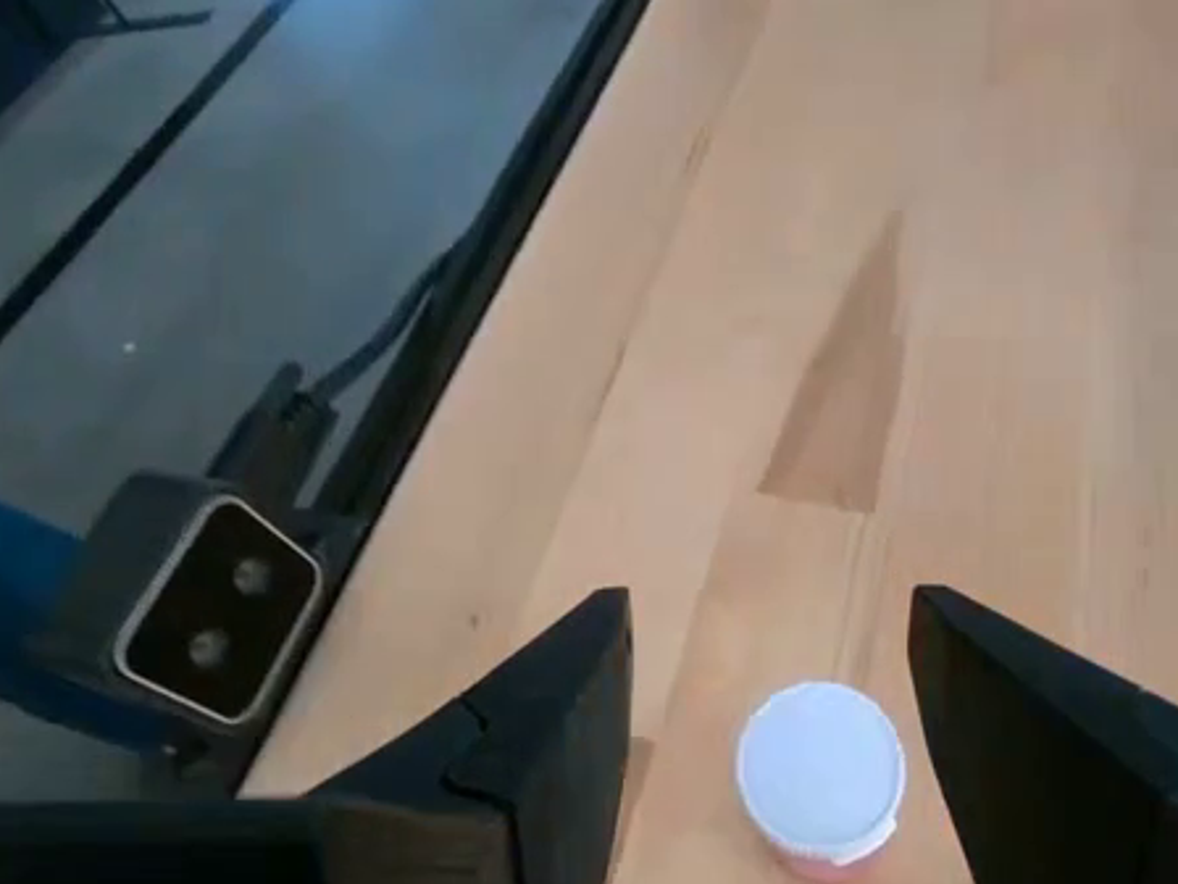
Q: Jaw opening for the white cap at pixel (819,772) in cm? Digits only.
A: 2.6
